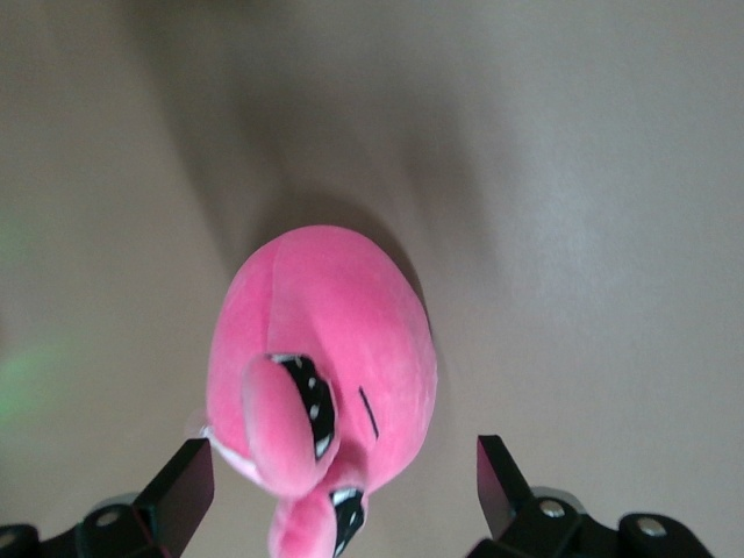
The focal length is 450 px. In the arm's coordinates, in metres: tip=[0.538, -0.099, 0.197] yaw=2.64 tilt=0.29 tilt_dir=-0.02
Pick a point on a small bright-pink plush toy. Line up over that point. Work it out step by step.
Small bright-pink plush toy: at (321, 386)
Going straight down, the gripper lands at: (400, 338)
Offset right in the image ≈ -0.028 m
Offset up in the image ≈ -0.006 m
Image right, in the arm's axes = (cos(yaw), sin(yaw)) = (cos(2.64), sin(2.64)) = (-0.877, 0.481)
Image up, in the arm's axes = (-sin(yaw), cos(yaw)) = (-0.481, -0.877)
Move = offset right × image right + offset up × image up = -0.028 × (-0.877, 0.481) + (-0.006) × (-0.481, -0.877) = (0.027, -0.008) m
Target = tip + move = (0.538, -0.099) + (0.027, -0.008) = (0.565, -0.107) m
Distance to move = √(0.027² + (-0.008)²) = 0.028 m
Lined up before moving (within 0.02 m)? 0.028 ≥ 0.02, so no
